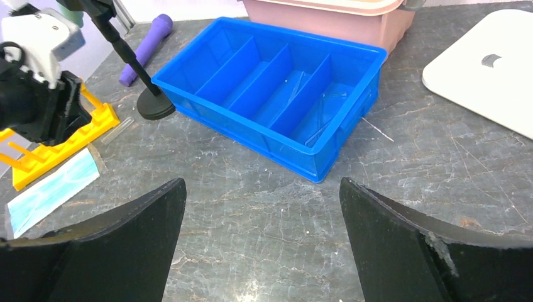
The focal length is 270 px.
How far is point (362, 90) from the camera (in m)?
0.348
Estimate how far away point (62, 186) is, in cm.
51.2
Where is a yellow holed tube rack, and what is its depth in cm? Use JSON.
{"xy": [38, 162], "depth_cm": 55.2}
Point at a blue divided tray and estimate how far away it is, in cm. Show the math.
Location: (274, 84)
Endpoints: (237, 141), (294, 31)
Size in pixels = sqrt((294 - 237)^2 + (141 - 31)^2) = 124 px
True size: about 20.4 cm
Distance = focal length * true size / size in pixels = 270 * 20.4 / 124 = 44.4 cm
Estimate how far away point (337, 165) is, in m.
0.391
